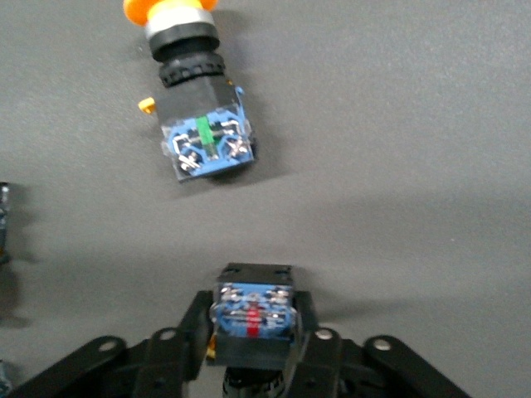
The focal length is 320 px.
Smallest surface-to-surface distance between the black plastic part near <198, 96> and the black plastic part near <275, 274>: 2.7 inches
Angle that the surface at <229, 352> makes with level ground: 2°
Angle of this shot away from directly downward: 7°
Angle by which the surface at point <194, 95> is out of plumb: 84°
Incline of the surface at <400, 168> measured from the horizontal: 0°
